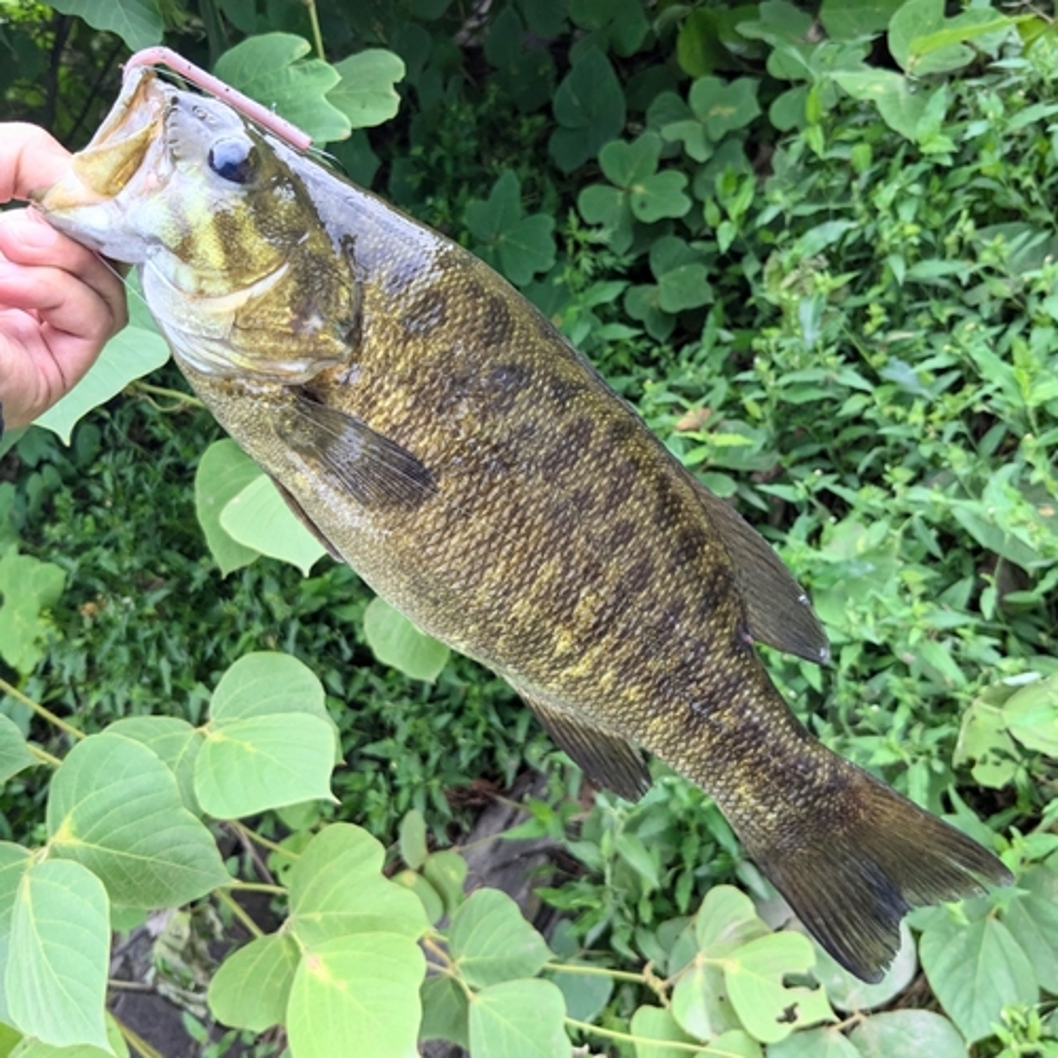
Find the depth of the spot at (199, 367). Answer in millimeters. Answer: 728 millimeters.
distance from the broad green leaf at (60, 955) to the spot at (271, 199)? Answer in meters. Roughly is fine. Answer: 0.40 meters.
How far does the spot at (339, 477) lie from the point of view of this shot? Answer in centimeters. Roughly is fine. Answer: 73 centimeters.
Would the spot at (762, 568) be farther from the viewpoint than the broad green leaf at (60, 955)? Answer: Yes.
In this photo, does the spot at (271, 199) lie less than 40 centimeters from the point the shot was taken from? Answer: No.
